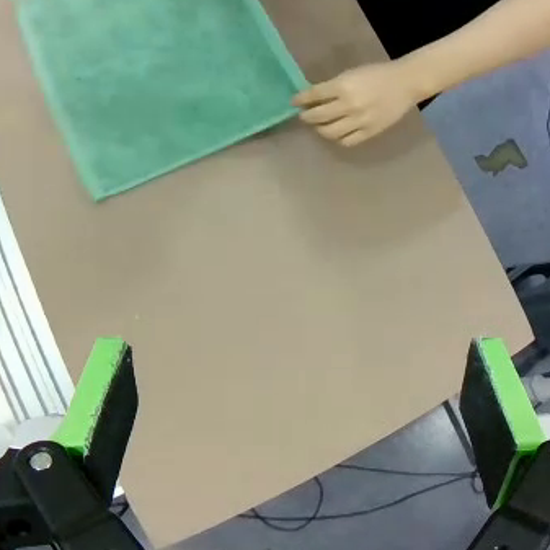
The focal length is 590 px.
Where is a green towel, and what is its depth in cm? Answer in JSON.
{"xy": [160, 61], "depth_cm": 80.5}
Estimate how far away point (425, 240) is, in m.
0.812
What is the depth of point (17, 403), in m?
0.752
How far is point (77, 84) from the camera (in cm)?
76.9
